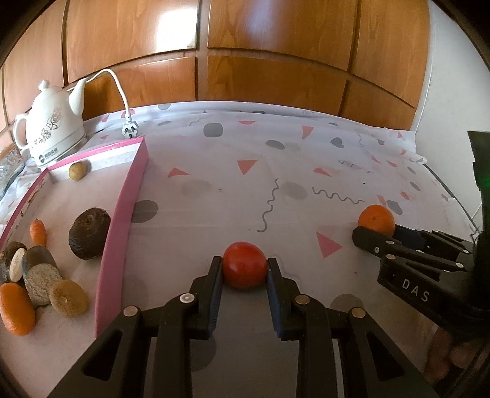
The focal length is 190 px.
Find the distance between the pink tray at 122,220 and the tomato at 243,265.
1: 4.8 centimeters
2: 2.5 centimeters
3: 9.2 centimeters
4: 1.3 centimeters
3
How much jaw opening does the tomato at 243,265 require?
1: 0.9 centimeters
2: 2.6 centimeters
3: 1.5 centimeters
2
